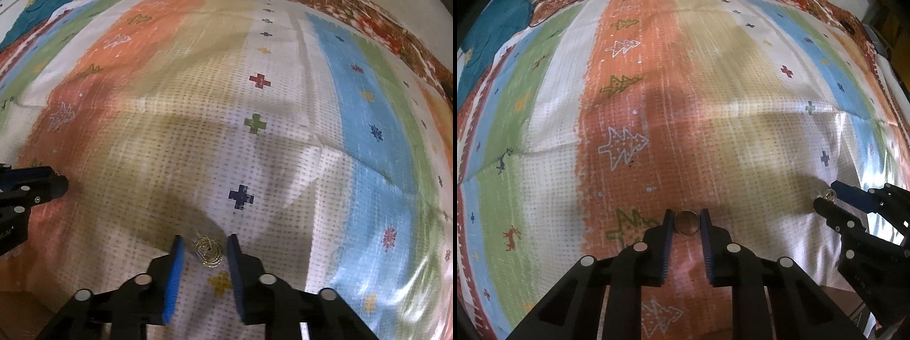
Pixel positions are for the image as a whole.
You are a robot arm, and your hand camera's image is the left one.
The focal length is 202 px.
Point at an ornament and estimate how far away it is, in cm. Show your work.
Location: (207, 251)
Opposite edges: (200, 237), (218, 265)
Apparent size = √((218 - 200)² + (265 - 237)²) = 33 px
Real size ≈ 2.0 cm
Depth = focal length × real size / apparent size = 202 × 2.0 / 33 = 12.2 cm
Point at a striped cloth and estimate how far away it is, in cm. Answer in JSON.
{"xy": [275, 143], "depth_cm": 13.9}
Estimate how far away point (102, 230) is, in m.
0.124
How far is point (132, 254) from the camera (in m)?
0.119
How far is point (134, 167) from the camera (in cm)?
13.6
